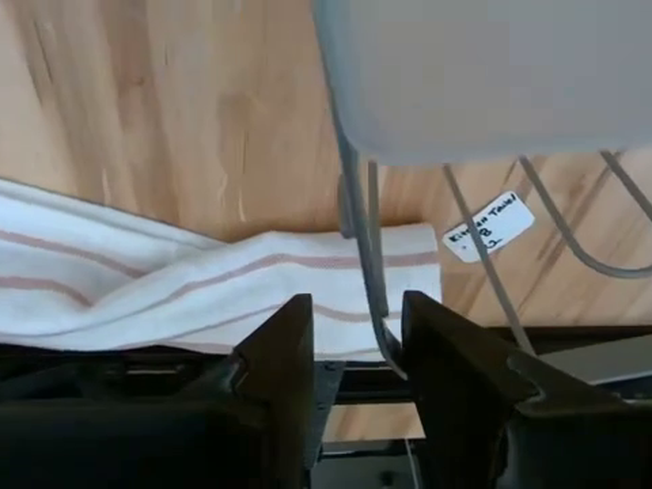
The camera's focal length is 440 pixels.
Estimate, in the real 3D scene, the distance from the spot at pixel 319,158 to the small white tag seen at 484,226. Report lengths in cm. No need to be exact. Just the number.

12

For the log: distance between the spot at pixel 560,425 and the spot at pixel 446,281, in cm? No need to be exact. Just the number.

27

Estimate how far from the lens the spot at pixel 131,113 is. Report lengths in cm. No need to be exact. Just the number.

21

Quick one: the small white tag seen at 484,226 nearer the lens than the spot at pixel 295,413? Reply YES or NO.

NO.

Need the closer of the spot at pixel 35,196 and the spot at pixel 591,303 to the camera.

spot at pixel 35,196

How much farther off is the spot at pixel 446,281 than the spot at pixel 319,158, in cm? No need to be exact. Just the number.

8

